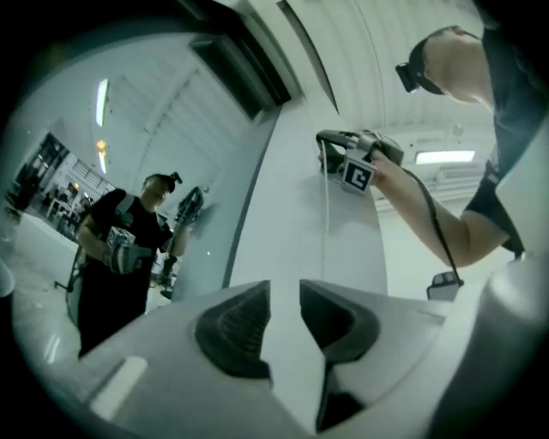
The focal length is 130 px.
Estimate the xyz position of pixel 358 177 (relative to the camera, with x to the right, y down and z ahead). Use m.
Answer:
(0.138, -0.070, 0.195)

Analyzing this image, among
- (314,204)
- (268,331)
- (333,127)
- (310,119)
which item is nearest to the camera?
(268,331)

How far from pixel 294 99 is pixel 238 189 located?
98.5 cm

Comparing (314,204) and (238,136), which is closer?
(314,204)

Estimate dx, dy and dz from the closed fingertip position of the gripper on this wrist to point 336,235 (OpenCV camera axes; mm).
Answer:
(106, -19, 128)

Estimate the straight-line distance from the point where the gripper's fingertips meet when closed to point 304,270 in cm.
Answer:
13.9

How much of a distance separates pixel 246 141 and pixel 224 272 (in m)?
0.756

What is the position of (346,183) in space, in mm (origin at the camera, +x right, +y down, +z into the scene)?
(129, -66, 222)

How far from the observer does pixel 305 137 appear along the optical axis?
0.458m

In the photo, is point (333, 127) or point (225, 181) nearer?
point (333, 127)

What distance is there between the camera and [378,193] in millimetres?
2029

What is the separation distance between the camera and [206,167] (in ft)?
6.930

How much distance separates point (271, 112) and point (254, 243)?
106.7cm

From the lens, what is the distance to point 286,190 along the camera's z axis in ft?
1.175

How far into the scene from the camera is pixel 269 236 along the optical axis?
0.310 metres

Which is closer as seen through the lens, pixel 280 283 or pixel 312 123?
pixel 280 283

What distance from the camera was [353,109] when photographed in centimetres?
103.1

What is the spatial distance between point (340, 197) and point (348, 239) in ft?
0.328

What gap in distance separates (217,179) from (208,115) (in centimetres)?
139.1

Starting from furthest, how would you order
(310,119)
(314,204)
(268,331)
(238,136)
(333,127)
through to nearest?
(238,136), (310,119), (333,127), (314,204), (268,331)

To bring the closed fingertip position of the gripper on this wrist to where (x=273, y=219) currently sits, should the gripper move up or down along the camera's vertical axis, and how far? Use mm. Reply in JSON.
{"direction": "up", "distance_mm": 48}

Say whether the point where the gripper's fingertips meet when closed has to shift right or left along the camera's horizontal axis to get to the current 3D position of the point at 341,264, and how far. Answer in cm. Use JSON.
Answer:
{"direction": "right", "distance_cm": 10.4}

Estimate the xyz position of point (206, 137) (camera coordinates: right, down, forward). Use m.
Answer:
(-1.065, -1.192, 1.585)

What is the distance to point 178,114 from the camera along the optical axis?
47.85 inches

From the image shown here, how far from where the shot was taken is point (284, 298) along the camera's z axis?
22.2cm

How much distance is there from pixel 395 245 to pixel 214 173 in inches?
135.47

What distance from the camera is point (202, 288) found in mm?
328
